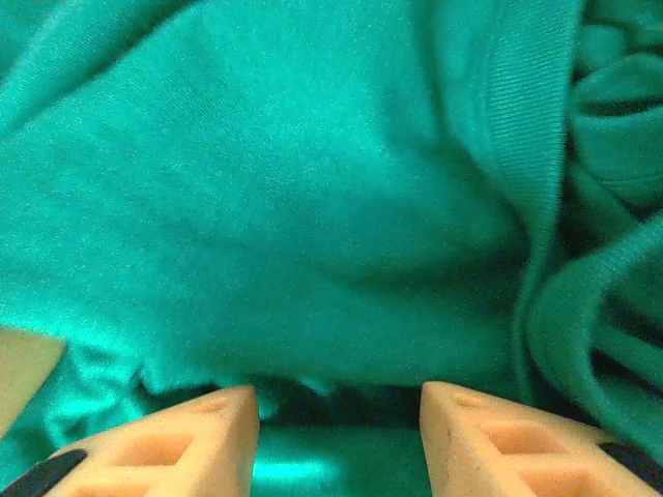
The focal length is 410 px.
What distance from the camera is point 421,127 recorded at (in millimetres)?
91

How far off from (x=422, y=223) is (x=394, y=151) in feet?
0.06

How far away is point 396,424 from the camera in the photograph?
0.316ft

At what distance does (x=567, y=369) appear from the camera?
7.0 centimetres

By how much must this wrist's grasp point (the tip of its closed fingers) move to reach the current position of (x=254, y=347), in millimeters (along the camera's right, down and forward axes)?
(-20, -13, 0)

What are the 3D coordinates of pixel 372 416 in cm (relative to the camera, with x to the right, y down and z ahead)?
(0.9, 4.0, 9.7)

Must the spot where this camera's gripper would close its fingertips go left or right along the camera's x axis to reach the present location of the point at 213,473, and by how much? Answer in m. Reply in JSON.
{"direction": "left", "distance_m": 0.020}

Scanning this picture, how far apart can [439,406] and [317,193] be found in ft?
0.17

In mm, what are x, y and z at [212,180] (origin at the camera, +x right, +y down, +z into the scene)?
(-28, -16, 93)

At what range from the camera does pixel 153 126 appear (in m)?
0.09

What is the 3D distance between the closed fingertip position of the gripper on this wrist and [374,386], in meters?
0.009

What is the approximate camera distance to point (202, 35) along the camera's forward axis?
3.60 inches

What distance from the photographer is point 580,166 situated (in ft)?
0.27

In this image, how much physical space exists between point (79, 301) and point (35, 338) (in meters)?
0.02

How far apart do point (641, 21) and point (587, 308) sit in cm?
5.9

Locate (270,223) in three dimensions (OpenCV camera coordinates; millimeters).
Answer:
(-15, -6, 94)

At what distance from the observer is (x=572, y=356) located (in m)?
0.07

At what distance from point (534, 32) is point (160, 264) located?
0.09m

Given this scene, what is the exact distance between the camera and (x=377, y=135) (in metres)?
0.09

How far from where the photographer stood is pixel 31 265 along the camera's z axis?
8.5 centimetres
